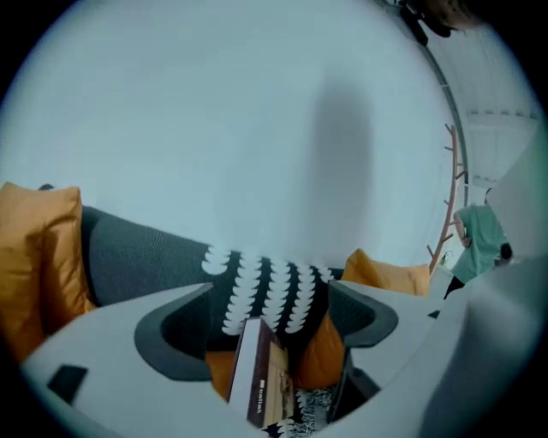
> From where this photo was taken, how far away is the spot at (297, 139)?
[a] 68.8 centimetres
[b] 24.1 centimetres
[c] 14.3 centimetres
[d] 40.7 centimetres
b
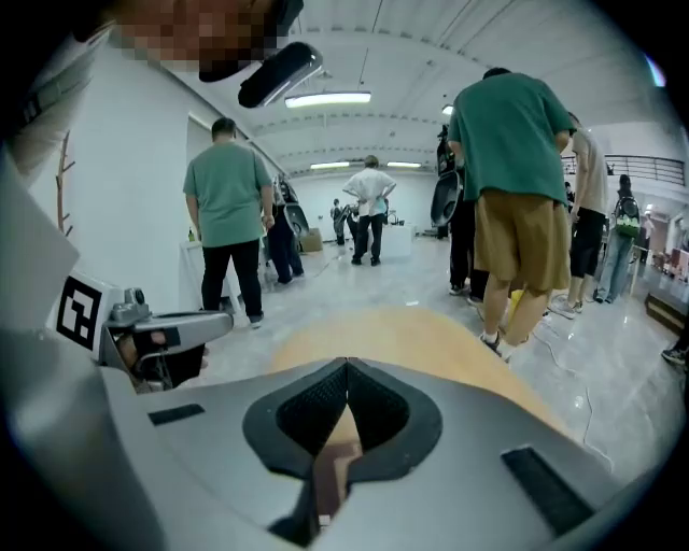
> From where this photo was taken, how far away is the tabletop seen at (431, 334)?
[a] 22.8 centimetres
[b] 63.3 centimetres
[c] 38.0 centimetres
c
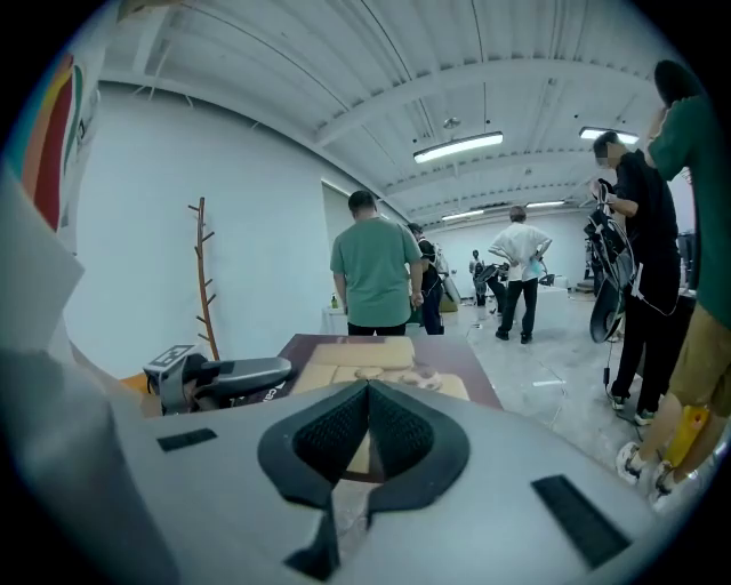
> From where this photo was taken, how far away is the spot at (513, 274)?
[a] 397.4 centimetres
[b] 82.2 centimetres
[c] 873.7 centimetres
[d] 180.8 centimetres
d
